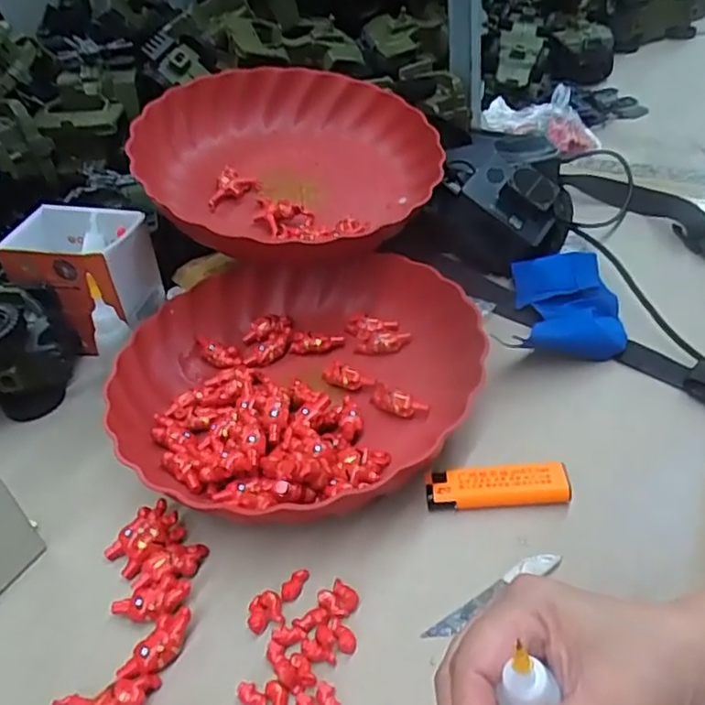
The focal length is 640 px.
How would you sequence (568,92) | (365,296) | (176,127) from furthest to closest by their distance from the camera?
1. (568,92)
2. (176,127)
3. (365,296)

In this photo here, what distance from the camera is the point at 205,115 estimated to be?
1.901ft

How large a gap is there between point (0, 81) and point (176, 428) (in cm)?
40.0

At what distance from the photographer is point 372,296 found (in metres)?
0.51

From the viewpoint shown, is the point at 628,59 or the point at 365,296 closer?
the point at 365,296

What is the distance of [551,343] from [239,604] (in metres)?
0.26

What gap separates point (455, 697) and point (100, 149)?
21.93 inches

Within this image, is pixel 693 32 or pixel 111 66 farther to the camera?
pixel 693 32

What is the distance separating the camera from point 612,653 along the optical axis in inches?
9.64

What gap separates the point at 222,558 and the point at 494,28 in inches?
34.59

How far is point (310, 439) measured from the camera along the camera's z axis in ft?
1.27

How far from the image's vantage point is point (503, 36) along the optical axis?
3.049 feet

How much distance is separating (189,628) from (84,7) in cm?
83.2

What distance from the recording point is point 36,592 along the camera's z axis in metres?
0.37

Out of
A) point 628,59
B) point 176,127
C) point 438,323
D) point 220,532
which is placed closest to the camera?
point 220,532

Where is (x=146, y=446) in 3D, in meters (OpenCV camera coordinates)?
(-0.134, 0.061, 0.417)

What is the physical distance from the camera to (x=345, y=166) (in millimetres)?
581

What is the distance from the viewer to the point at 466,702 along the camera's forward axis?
24.2 centimetres

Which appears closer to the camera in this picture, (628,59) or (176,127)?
(176,127)

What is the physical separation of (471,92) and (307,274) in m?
0.50

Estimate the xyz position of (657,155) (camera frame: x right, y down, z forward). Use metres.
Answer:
(0.350, -0.226, 0.735)

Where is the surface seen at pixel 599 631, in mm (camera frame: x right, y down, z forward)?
(96, 108, 249)

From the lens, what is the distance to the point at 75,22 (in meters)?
0.86
